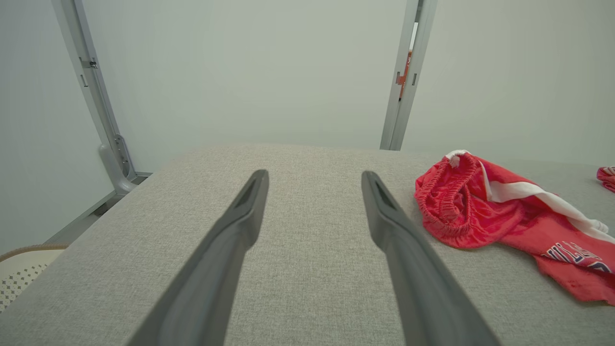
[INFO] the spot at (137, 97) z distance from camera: 81.4 cm
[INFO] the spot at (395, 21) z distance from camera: 64.8 cm
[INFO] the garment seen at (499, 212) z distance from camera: 27.2 cm
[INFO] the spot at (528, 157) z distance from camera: 79.8 cm
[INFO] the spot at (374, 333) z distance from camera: 19.2 cm
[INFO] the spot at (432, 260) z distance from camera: 6.4 cm
